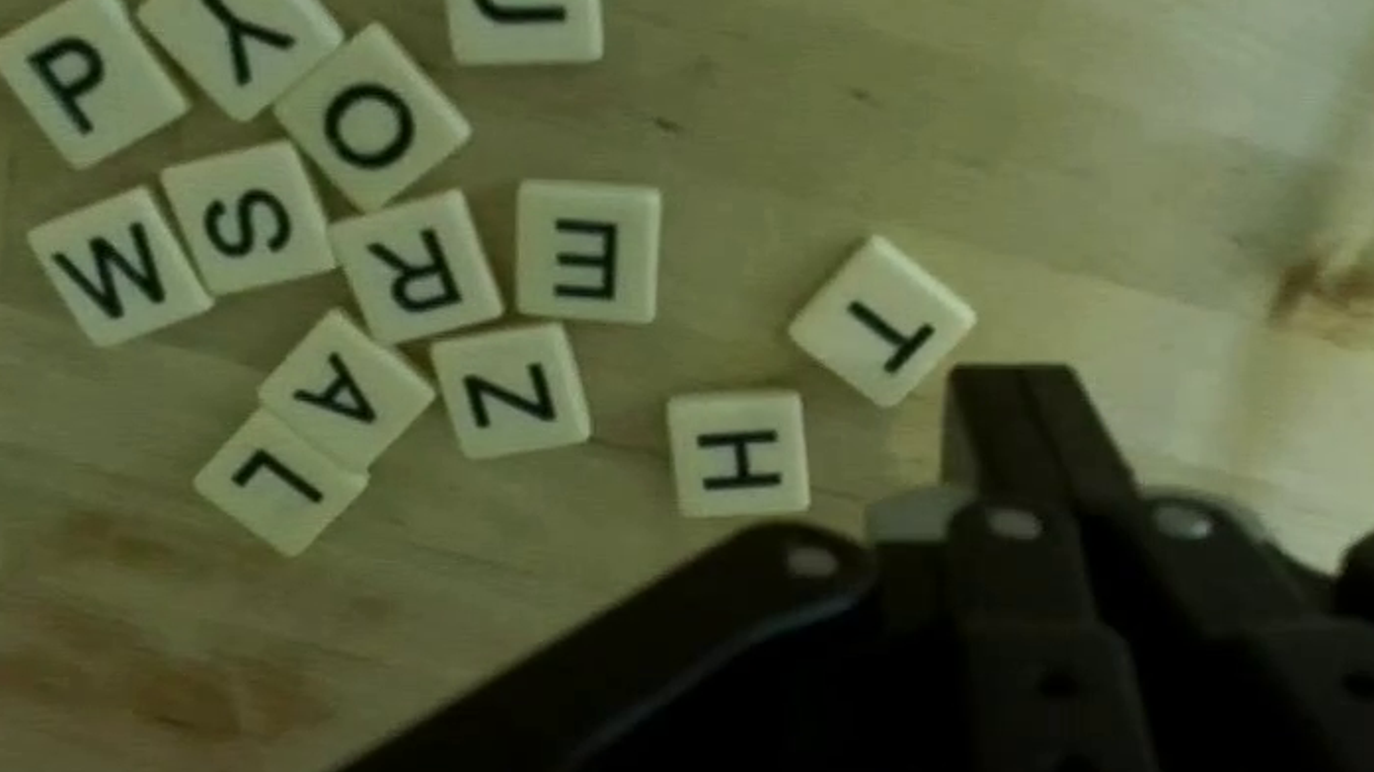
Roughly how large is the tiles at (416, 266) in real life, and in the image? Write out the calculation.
True size ≈ 1.9 cm
Endpoints: (397, 203), (437, 334)
Apparent size = √((437 − 397)² + (334 − 203)²) = 137 px
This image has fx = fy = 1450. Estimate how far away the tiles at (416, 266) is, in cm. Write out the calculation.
Distance = focal length × true size ÷ apparent size = 1450 × 1.9 ÷ 137 = 20.1 cm
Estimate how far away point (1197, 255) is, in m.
0.19
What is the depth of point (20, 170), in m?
0.19
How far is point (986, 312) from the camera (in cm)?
19.9
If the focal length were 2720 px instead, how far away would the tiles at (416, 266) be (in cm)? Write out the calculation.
Distance = focal length × true size ÷ apparent size = 2720 × 1.9 ÷ 137 = 37.7 cm
